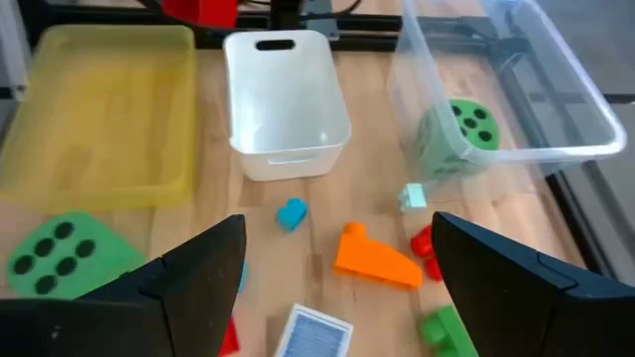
If the image were wrongly displayed as its mirror image, which way would one look from the orange wedge block at (369, 261) to find the green block at (73, 256), right or left?
right
To line the green block at (73, 256) up horizontally with the orange wedge block at (369, 261) in the image, which way should it not slide, right or left?
left
